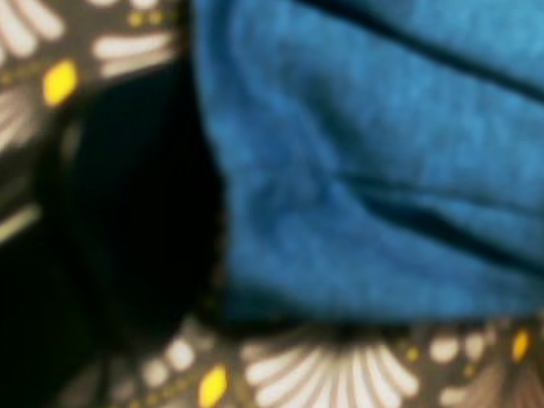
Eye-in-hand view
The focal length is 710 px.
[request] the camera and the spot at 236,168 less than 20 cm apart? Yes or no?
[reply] yes
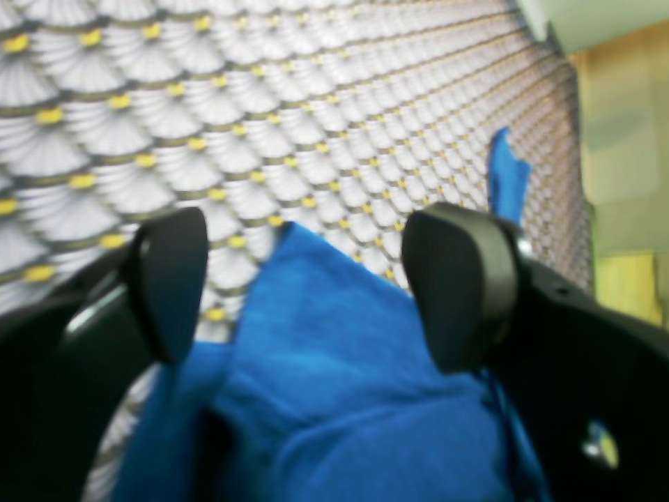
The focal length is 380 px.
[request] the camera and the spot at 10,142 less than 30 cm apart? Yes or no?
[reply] yes
